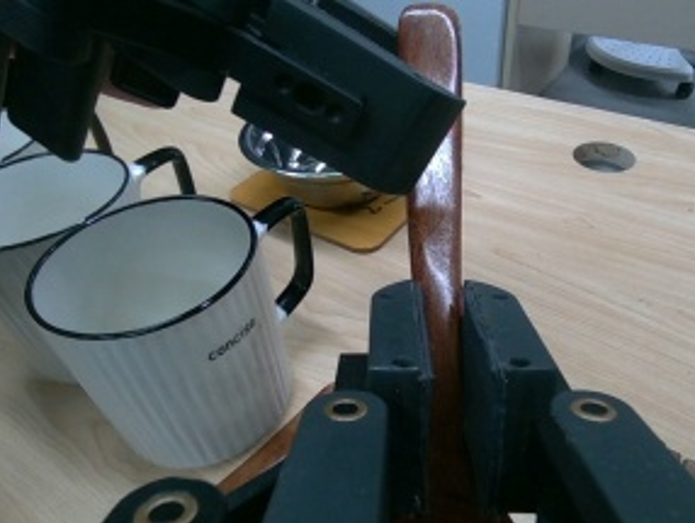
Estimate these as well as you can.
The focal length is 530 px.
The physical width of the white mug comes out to 8.6 centimeters.
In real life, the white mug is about 12.5 centimeters long.
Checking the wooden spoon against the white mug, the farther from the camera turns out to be the white mug.
